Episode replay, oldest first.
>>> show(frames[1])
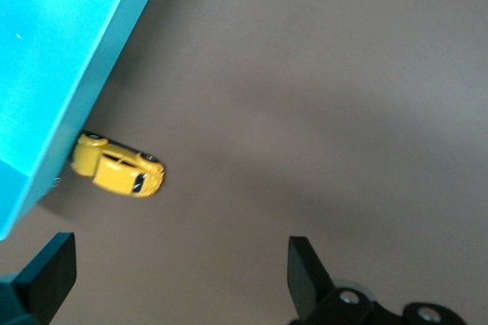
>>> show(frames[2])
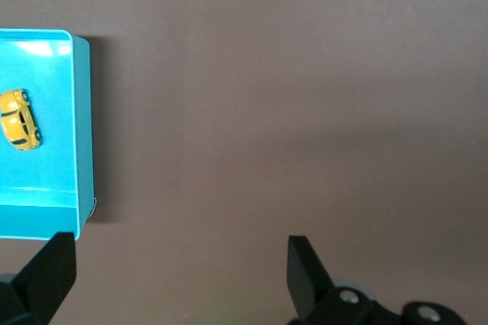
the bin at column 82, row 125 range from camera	56.9 cm
